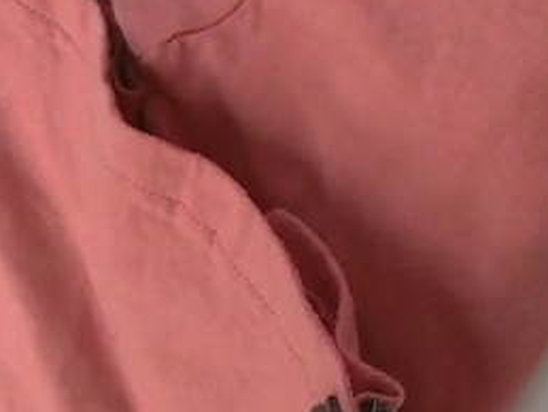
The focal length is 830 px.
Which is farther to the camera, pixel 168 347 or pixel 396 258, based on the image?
pixel 168 347

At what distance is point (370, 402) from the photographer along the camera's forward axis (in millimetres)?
147

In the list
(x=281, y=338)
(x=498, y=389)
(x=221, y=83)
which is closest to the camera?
(x=498, y=389)

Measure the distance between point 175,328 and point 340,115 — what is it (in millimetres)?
71

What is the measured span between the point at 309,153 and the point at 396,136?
24 millimetres

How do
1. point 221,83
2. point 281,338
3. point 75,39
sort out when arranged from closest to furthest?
point 281,338, point 221,83, point 75,39

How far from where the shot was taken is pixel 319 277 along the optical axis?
0.18 m

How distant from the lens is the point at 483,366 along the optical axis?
0.17 meters

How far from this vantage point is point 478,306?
0.538ft

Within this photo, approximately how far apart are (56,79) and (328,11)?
0.09 meters

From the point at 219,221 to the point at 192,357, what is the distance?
0.129ft

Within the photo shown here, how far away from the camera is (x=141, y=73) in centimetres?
22.3

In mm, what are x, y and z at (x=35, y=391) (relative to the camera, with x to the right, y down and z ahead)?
(-74, 58, 261)

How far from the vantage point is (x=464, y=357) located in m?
0.17

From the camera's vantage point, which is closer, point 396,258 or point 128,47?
point 396,258

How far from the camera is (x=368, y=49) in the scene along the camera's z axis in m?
0.18

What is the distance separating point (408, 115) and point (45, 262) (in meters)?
0.13

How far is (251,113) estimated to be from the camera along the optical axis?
0.20 meters

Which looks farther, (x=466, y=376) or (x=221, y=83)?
(x=221, y=83)

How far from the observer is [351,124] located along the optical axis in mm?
182

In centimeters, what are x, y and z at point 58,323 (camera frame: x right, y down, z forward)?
(-6.3, 3.5, 25.0)

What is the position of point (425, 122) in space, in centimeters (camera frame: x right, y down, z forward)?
(3.1, -1.7, 16.9)

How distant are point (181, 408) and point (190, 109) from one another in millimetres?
77
